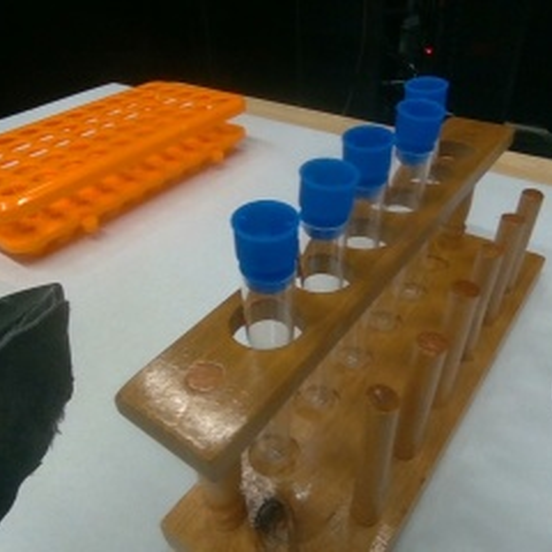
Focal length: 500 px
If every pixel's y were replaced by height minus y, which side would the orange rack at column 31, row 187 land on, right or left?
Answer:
left
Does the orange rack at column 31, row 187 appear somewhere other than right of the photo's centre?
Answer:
yes
